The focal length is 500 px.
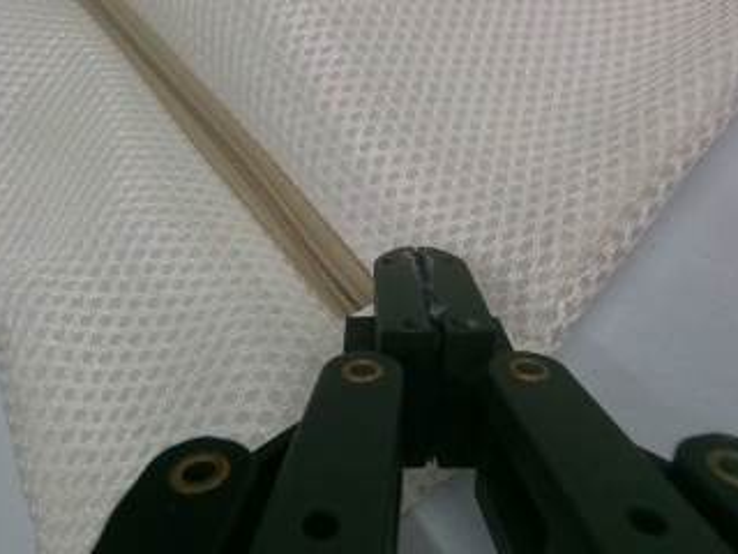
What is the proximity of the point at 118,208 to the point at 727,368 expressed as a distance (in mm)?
138

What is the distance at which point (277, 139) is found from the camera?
4.98 inches

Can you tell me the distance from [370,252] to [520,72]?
0.064 meters

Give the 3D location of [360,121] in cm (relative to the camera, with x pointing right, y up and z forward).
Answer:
(-0.2, 3.7, 11.9)

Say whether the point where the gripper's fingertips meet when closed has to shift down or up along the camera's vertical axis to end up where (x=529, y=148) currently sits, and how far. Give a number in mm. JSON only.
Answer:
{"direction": "up", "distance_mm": 35}

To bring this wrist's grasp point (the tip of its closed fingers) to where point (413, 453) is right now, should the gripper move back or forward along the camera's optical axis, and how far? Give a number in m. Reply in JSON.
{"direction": "back", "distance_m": 0.035}

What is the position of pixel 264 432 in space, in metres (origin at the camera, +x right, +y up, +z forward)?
(-0.018, -0.027, 0.089)

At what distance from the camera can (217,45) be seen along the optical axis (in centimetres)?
15.0

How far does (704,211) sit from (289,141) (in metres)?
0.099

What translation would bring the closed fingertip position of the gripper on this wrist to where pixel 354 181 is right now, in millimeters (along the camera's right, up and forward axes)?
(-16, 28, 1)

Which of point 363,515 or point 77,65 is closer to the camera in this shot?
point 363,515

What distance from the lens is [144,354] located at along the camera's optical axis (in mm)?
100

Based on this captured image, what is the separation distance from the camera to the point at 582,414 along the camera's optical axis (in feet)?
0.196

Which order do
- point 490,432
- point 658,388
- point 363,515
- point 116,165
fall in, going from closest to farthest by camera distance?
point 363,515 < point 490,432 < point 658,388 < point 116,165

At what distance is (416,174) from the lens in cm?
11.1

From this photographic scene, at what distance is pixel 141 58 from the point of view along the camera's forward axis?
0.552ft

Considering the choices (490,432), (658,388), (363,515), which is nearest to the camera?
(363,515)

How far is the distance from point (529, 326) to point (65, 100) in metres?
0.158

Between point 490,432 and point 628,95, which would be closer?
point 490,432

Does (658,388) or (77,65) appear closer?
(658,388)

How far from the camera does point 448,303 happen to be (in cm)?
7.9

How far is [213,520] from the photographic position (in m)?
0.049

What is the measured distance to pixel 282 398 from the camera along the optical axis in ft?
0.300

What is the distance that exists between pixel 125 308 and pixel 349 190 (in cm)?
5.3

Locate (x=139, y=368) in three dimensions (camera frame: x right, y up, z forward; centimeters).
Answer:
(-4.5, -1.8, 9.9)

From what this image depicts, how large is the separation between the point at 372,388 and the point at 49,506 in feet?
0.217

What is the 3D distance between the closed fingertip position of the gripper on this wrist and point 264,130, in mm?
62
